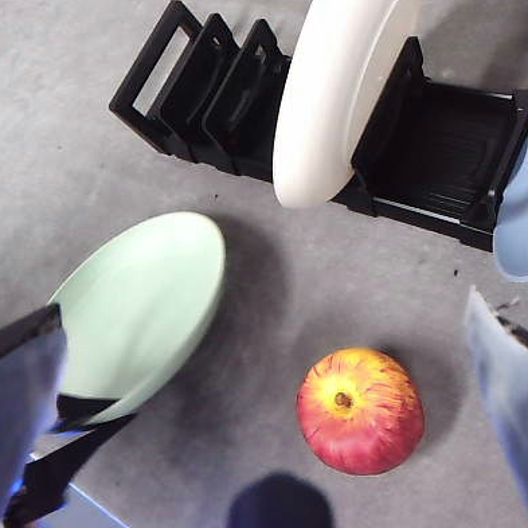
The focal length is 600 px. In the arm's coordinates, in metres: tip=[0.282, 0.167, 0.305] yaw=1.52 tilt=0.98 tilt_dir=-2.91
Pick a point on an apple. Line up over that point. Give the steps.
Apple: at (360, 414)
Spot straight below the gripper: (450, 484)
Gap right in the picture ≈ 0.026 m, ignoring height (the point only appears left of the landing spot because of the viewpoint)
Gap up in the picture ≈ -0.028 m, ignoring height (the point only appears above the landing spot because of the viewpoint)
Picture right, in the arm's axes = (cos(yaw), sin(yaw)) = (cos(1.52), sin(1.52)) = (0.051, 0.999)
Picture up, in the arm's axes = (-sin(yaw), cos(yaw)) = (-0.999, 0.051)
Move = gap right × picture right + gap up × picture up = 0.026 × (0.051, 0.999) + (-0.028) × (-0.999, 0.051) = (0.029, 0.025) m
Target = tip + move = (0.282, 0.167) + (0.029, 0.025) = (0.311, 0.192) m
Distance to move = √(0.029² + 0.025²) = 0.038 m
Lined up to begin with (within 0.02 m)? 0.038 ≥ 0.02, so no
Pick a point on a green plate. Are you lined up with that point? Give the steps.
Green plate: at (140, 302)
Spot straight below the gripper: (450, 484)
Gap right in the picture ≈ -0.224 m
Gap up in the picture ≈ 0.141 m
Picture right, in the arm's axes = (cos(yaw), sin(yaw)) = (cos(1.52), sin(1.52)) = (0.051, 0.999)
Picture up, in the arm's axes = (-sin(yaw), cos(yaw)) = (-0.999, 0.051)
Move = gap right × picture right + gap up × picture up = -0.224 × (0.051, 0.999) + 0.141 × (-0.999, 0.051) = (-0.152, -0.217) m
Target = tip + move = (0.282, 0.167) + (-0.152, -0.217) = (0.130, -0.050) m
Distance to move = √((-0.152)² + (-0.217)²) = 0.265 m
Lined up (within 0.02 m)? 0.265 ≥ 0.02, so no
